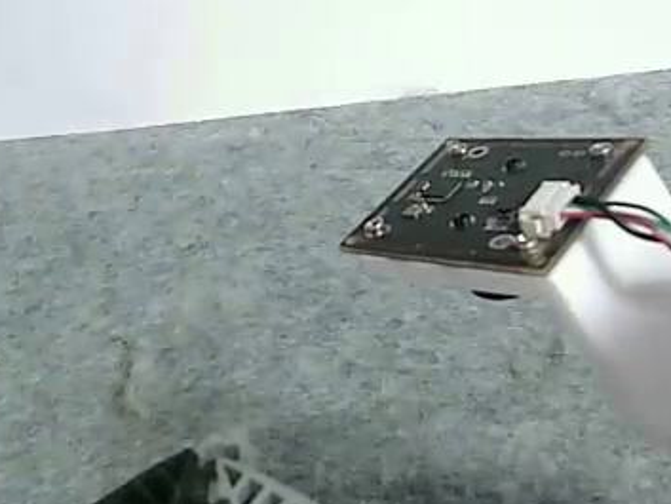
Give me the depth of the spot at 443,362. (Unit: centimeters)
29.1 centimeters from the camera.
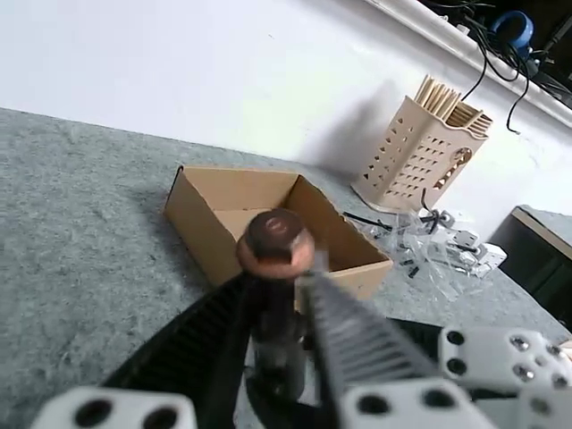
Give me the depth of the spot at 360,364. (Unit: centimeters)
8.8 centimeters from the camera.
